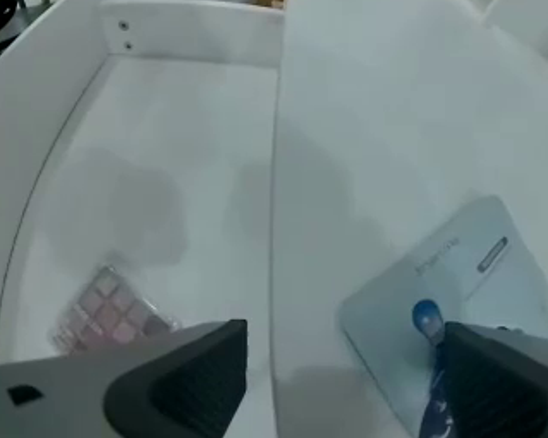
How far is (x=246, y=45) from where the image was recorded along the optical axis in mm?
308

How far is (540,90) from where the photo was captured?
0.215m

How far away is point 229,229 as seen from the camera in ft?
0.788

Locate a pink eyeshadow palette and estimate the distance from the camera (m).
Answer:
[110, 308], 0.189 m

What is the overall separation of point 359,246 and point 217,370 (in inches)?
2.70

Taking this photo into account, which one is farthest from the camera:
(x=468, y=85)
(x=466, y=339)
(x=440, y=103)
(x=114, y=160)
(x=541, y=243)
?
(x=114, y=160)

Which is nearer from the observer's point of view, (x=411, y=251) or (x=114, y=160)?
(x=411, y=251)

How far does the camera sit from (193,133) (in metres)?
0.280

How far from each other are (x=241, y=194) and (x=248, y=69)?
19.7cm

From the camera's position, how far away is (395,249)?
0.102m

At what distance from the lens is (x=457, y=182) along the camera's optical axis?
0.121 meters

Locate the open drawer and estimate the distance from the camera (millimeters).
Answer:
(189, 30), 291 millimeters

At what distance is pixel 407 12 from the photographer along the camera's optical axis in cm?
22.6

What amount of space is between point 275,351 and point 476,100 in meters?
0.238

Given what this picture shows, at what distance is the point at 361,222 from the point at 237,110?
0.808ft

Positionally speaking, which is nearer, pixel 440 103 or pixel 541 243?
pixel 541 243

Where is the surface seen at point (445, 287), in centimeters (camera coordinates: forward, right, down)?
(9.5, 7.3, 3.2)

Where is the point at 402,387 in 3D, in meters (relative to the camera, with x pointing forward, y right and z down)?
(0.080, 0.044, 0.064)

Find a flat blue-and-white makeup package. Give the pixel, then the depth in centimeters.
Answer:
(473, 270), 9.8 centimeters

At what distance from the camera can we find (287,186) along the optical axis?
0.111 meters
